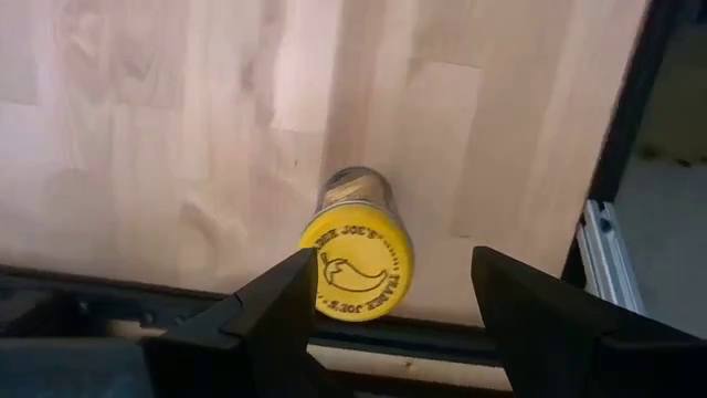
### How far forward is the yellow lid, measured from the fingertips along where the gripper points? Round it.
0.03 m

### Exercise: find the lateral displacement from the fingertips to the yellow lid. Round it.
0.01 m left

